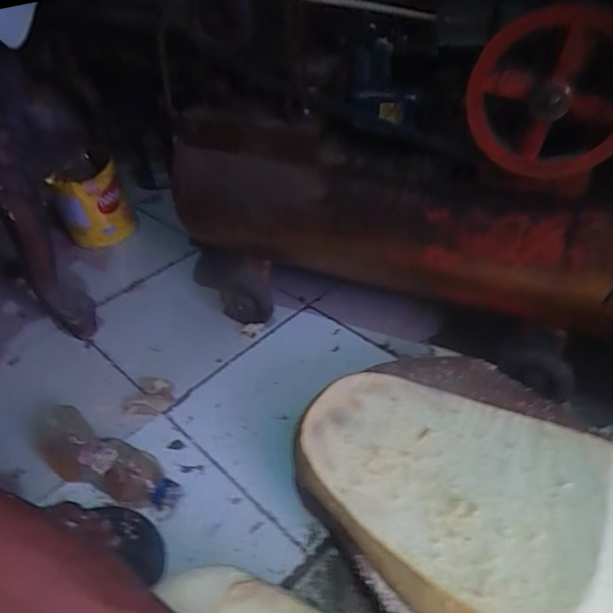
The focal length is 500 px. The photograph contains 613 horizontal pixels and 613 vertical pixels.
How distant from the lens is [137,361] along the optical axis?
0.772m

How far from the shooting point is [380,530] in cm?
46.5

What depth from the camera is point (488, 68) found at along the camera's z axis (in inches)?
17.61

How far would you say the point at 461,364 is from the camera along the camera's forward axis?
62.1 cm

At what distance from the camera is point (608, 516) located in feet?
1.467

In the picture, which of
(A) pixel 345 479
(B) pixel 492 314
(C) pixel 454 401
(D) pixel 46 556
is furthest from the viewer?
(B) pixel 492 314

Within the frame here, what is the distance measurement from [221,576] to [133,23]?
854mm

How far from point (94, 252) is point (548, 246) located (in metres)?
0.842

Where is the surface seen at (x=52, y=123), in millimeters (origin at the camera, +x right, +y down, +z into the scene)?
(-753, -541, 1473)

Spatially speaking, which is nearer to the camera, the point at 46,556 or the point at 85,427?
the point at 46,556

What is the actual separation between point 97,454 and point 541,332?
1.830 feet

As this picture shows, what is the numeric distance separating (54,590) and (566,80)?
528mm

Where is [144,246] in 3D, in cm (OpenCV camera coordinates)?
(-33.1, -12.2, 101.8)

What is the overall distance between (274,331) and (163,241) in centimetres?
37.1

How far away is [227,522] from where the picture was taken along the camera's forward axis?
0.573 metres

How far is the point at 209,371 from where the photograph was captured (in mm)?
749

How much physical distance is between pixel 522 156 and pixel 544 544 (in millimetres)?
362

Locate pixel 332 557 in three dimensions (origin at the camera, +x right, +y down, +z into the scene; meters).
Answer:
(0.029, 0.277, 0.549)

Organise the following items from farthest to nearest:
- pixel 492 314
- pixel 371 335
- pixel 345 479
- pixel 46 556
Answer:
1. pixel 371 335
2. pixel 492 314
3. pixel 345 479
4. pixel 46 556

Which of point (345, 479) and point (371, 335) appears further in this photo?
point (371, 335)

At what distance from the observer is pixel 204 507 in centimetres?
58.9

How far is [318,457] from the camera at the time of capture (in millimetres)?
520

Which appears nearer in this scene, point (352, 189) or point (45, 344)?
point (352, 189)
